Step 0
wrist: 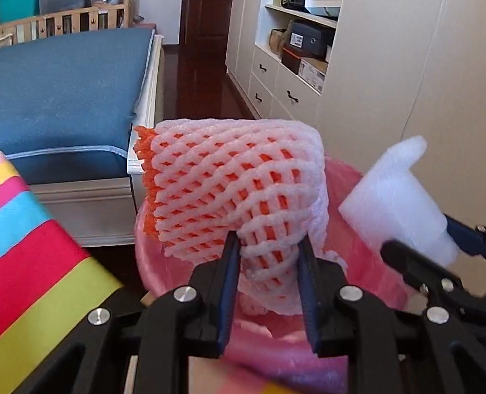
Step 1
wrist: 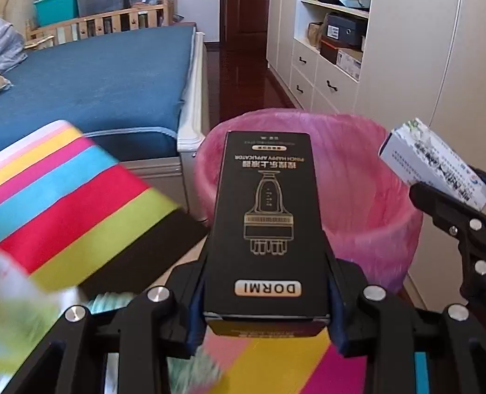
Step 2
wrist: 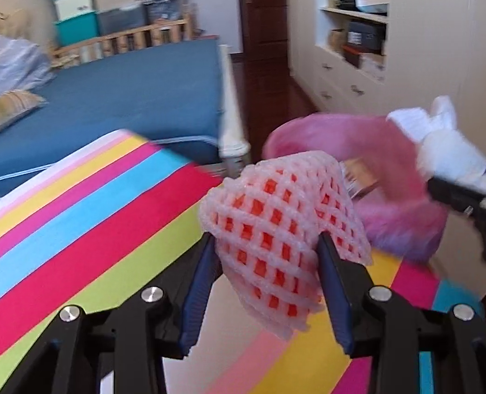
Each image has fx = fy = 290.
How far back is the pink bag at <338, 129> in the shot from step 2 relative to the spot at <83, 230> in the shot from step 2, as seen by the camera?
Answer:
137 mm.
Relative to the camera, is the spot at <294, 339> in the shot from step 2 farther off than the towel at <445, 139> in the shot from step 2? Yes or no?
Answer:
Yes.
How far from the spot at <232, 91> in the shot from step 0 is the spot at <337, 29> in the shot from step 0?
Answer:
1688 mm.
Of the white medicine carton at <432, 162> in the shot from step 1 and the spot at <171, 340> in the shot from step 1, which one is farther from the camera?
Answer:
The white medicine carton at <432, 162> in the shot from step 1.
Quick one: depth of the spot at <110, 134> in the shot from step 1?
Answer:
735 mm.
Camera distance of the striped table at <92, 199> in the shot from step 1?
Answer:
259 mm.
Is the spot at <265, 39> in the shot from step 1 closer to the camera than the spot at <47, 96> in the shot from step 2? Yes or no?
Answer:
No.
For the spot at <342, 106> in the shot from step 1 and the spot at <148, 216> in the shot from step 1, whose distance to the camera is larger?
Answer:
The spot at <342, 106> in the shot from step 1.
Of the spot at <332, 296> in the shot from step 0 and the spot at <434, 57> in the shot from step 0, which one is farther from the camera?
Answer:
The spot at <434, 57> in the shot from step 0.
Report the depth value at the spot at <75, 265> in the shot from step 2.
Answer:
252 mm.
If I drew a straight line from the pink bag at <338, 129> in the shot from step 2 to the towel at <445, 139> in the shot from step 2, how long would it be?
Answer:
276 mm.
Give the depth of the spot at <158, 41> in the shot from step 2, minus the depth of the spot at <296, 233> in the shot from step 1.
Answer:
2628 mm.
